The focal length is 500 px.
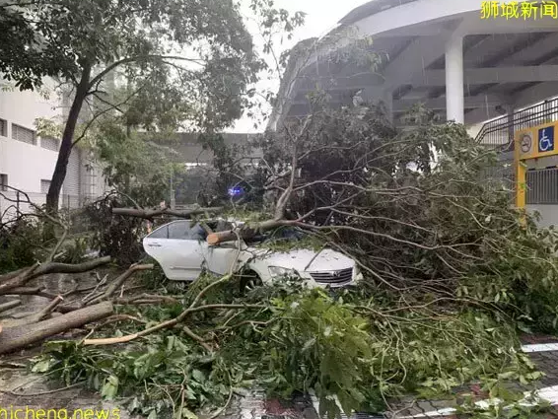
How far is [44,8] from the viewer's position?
26.7 feet

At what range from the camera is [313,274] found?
6133 mm

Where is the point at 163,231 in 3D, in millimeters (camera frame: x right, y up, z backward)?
(-1968, -368, -8432)

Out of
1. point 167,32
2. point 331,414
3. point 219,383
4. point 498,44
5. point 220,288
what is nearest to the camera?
point 331,414

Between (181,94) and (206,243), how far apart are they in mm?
6770

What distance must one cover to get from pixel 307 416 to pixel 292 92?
28.4ft

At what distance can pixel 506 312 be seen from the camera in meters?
5.88

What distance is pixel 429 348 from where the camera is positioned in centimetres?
445

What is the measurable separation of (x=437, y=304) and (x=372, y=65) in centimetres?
586

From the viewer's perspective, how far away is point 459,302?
5796 millimetres

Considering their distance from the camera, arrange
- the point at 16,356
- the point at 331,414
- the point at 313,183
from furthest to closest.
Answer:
the point at 313,183
the point at 16,356
the point at 331,414

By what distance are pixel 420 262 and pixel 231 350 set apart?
2944mm

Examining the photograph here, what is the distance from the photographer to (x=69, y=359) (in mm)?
4301

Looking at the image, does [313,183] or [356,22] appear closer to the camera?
[313,183]

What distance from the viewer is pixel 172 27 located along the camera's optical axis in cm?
1094

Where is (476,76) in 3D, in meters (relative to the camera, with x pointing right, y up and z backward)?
(7.16, 4.82, -18.05)

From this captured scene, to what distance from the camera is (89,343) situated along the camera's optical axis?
454cm

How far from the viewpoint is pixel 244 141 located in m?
9.82

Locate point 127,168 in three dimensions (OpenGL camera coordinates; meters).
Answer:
(-4.32, 1.18, -14.16)

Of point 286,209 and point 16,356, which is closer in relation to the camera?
point 16,356

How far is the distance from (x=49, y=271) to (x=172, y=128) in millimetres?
10123

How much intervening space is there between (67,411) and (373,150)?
18.8 feet

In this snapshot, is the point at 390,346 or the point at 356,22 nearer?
the point at 390,346
